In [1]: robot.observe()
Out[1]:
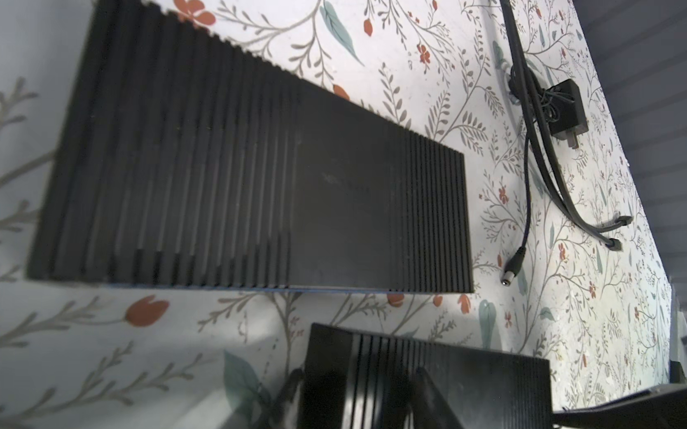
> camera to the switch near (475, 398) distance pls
108 millimetres
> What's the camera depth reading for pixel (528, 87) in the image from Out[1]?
240 millimetres
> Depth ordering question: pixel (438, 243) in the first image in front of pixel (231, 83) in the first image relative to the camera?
no
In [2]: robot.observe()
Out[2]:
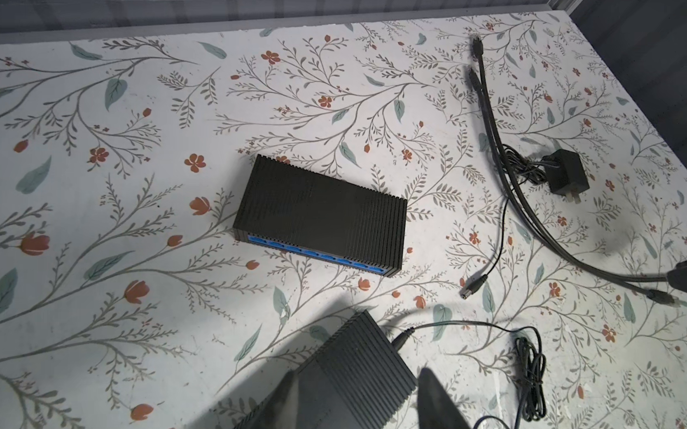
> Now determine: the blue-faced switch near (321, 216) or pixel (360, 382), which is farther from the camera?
the blue-faced switch near (321, 216)
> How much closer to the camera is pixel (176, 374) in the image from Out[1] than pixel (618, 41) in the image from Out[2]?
435 millimetres
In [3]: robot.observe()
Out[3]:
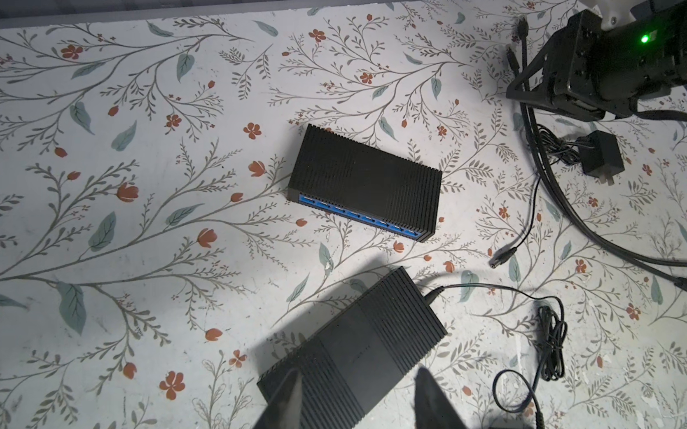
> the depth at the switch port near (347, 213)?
261 millimetres
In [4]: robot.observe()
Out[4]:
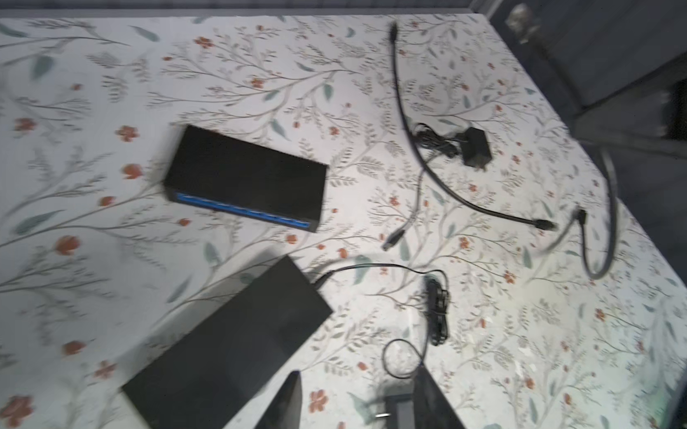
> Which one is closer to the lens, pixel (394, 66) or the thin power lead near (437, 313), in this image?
the thin power lead near (437, 313)
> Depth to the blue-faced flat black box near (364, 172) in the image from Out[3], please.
262 millimetres
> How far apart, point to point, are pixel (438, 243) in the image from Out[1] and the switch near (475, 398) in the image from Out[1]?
61 millimetres
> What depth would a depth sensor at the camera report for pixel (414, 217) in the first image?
112 millimetres
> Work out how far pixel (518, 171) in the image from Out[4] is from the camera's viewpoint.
448 millimetres
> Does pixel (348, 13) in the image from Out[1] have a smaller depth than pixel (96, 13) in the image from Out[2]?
yes
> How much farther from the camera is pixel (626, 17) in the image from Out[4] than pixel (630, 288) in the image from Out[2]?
161 millimetres
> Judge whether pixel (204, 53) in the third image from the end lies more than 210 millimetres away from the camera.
yes
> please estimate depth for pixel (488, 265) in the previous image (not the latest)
283 millimetres
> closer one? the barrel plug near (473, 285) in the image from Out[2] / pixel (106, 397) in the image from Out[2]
pixel (106, 397) in the image from Out[2]
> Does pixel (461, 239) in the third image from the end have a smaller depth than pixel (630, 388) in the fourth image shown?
yes
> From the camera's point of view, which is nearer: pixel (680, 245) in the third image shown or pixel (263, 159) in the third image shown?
pixel (263, 159) in the third image shown
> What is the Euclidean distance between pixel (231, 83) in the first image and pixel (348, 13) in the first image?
105 millimetres
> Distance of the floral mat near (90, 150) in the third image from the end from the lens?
240 millimetres
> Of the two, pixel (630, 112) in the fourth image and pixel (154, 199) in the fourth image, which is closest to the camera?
pixel (630, 112) in the fourth image
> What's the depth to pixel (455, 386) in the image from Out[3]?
238 millimetres
